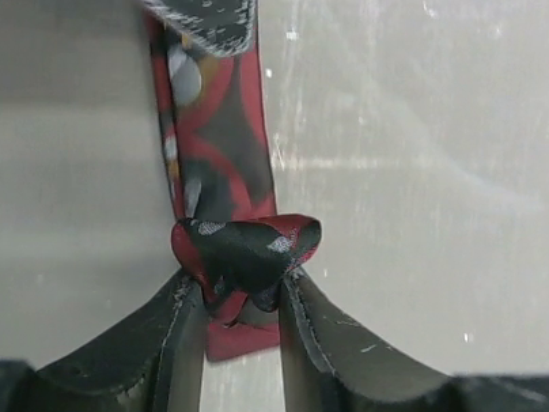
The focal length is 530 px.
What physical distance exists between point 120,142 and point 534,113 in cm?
16.8

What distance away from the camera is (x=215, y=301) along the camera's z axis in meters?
0.13

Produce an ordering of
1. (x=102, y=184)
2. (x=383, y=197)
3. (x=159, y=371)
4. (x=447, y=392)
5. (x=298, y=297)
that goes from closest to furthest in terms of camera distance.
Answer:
(x=447, y=392)
(x=159, y=371)
(x=298, y=297)
(x=102, y=184)
(x=383, y=197)

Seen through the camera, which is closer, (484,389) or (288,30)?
(484,389)

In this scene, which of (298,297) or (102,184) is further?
(102,184)

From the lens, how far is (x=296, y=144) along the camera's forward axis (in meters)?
0.21

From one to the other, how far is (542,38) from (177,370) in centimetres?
20.3

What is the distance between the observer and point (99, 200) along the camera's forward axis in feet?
0.65

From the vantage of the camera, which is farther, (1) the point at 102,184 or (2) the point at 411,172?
(2) the point at 411,172

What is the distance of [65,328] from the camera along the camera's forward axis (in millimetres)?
204

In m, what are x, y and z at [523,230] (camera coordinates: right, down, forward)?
(0.106, 0.010, 0.233)

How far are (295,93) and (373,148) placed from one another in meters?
0.04

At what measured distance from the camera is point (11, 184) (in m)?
0.19

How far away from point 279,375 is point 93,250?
0.306 ft

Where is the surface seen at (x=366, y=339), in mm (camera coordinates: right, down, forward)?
(15, 22, 91)

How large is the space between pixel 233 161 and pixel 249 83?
0.03 m

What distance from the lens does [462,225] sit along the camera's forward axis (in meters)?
0.23

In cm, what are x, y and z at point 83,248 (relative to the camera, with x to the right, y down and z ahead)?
(-7.4, 1.6, 20.0)

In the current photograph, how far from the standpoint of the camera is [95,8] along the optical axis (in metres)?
0.19

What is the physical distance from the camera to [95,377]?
7.0 cm

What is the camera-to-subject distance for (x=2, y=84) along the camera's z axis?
18.5 centimetres

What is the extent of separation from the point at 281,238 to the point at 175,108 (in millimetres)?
89

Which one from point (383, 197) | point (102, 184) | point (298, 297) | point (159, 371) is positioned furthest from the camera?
point (383, 197)
